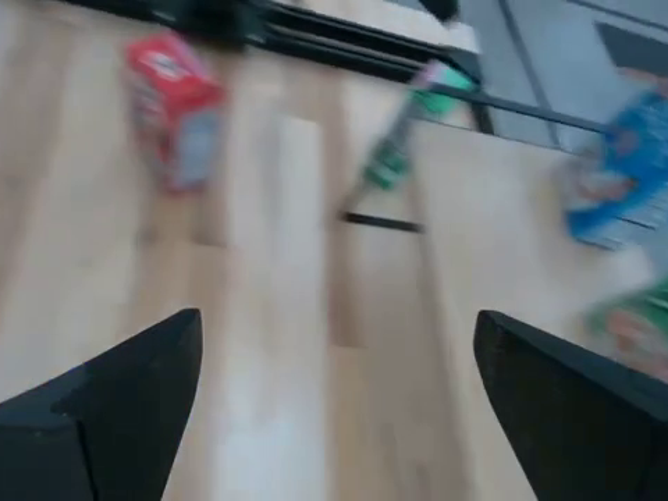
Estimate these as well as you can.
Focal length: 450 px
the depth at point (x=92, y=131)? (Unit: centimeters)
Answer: approx. 42.6 centimeters
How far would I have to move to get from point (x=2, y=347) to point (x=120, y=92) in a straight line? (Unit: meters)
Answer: approx. 0.282 meters
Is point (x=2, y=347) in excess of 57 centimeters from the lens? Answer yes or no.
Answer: no
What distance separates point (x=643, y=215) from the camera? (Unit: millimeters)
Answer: approx. 329 millimeters
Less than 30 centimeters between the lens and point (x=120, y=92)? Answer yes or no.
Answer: no
